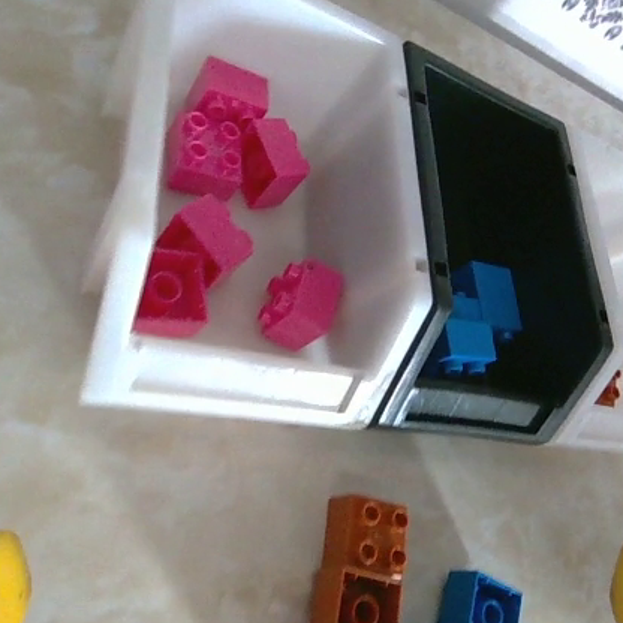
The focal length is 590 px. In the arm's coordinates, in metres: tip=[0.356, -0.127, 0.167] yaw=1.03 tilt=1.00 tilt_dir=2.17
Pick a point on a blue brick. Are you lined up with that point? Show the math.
Blue brick: pixel (479, 608)
Where the gripper would land if lowered vertically: (88, 587)
Gap right in the image: about 0.171 m
Gap up in the image: about -0.006 m
Image right, in the arm's axes = (cos(yaw), sin(yaw)) = (cos(1.03), sin(1.03)) = (0.515, 0.857)
Image up, in the arm's axes = (-sin(yaw), cos(yaw)) = (-0.857, 0.515)
Move = gap right * image right + gap up * image up = 0.171 * (0.515, 0.857) + (-0.006) * (-0.857, 0.515) = (0.093, 0.143) m
Goal = tip + move = (0.356, -0.127) + (0.093, 0.143) = (0.449, 0.016) m
Distance to move = sqrt(0.093^2 + 0.143^2) = 0.171 m
Lined up (within 0.02 m)? 0.171 >= 0.02, so no
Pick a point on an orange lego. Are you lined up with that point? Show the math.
Orange lego: pixel (357, 607)
Where the gripper would land if lowered vertically: (88, 587)
Gap right in the image: about 0.106 m
Gap up in the image: about -0.005 m
Image right, in the arm's axes = (cos(yaw), sin(yaw)) = (cos(1.03), sin(1.03)) = (0.515, 0.857)
Image up, in the arm's axes = (-sin(yaw), cos(yaw)) = (-0.857, 0.515)
Move = gap right * image right + gap up * image up = 0.106 * (0.515, 0.857) + (-0.005) * (-0.857, 0.515) = (0.059, 0.088) m
Goal = tip + move = (0.356, -0.127) + (0.059, 0.088) = (0.415, -0.039) m
Distance to move = sqrt(0.059^2 + 0.088^2) = 0.106 m
Lined up (within 0.02 m)? 0.106 >= 0.02, so no
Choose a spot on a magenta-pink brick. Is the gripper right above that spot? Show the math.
Magenta-pink brick: pixel (297, 316)
Where the gripper would land if lowered vertically: (88, 587)
Gap right in the image: about 0.062 m
Gap up in the image: about 0.111 m
Image right, in the arm's axes = (cos(yaw), sin(yaw)) = (cos(1.03), sin(1.03)) = (0.515, 0.857)
Image up, in the arm's axes = (-sin(yaw), cos(yaw)) = (-0.857, 0.515)
Move = gap right * image right + gap up * image up = 0.062 * (0.515, 0.857) + 0.111 * (-0.857, 0.515) = (-0.063, 0.110) m
Goal = tip + move = (0.356, -0.127) + (-0.063, 0.110) = (0.293, -0.017) m
Distance to move = sqrt((-0.063)^2 + 0.110^2) = 0.127 m
Lined up (within 0.02 m)? 0.127 >= 0.02, so no
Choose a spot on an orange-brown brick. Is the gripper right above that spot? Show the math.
Orange-brown brick: pixel (366, 529)
Where the gripper would land if lowered vertically: (88, 587)
Gap right in the image: about 0.107 m
Gap up in the image: about 0.026 m
Image right, in the arm's axes = (cos(yaw), sin(yaw)) = (cos(1.03), sin(1.03)) = (0.515, 0.857)
Image up, in the arm's axes = (-sin(yaw), cos(yaw)) = (-0.857, 0.515)
Move = gap right * image right + gap up * image up = 0.107 * (0.515, 0.857) + 0.026 * (-0.857, 0.515) = (0.033, 0.105) m
Goal = tip + move = (0.356, -0.127) + (0.033, 0.105) = (0.389, -0.022) m
Distance to move = sqrt(0.033^2 + 0.105^2) = 0.110 m
Lined up (within 0.02 m)? 0.110 >= 0.02, so no
